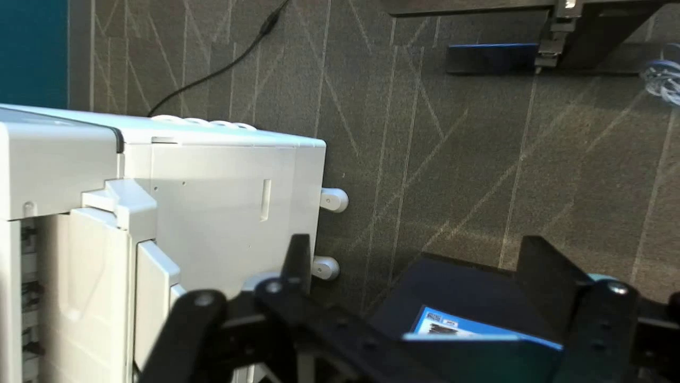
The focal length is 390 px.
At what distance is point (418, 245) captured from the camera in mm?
1193

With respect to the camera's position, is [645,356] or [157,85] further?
[157,85]

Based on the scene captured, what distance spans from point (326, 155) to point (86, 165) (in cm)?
81.5

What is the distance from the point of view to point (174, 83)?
149.8 cm

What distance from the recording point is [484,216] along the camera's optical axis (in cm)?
111.4

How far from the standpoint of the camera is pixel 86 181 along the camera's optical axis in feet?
1.713

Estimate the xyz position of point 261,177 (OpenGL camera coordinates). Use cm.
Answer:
(-18.7, 3.8, -90.9)

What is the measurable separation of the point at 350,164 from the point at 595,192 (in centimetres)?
67.9

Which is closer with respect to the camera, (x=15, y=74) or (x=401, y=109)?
(x=401, y=109)

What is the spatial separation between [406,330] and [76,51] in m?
1.834

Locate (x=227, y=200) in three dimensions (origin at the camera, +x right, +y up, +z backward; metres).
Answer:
(-0.235, -0.015, -0.802)

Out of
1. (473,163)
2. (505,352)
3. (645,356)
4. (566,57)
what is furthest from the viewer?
(473,163)

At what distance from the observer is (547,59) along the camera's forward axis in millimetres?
436

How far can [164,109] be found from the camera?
5.017ft

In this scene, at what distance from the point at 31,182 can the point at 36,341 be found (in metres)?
0.259

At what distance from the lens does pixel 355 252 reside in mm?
1273

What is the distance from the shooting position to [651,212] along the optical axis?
0.970 metres
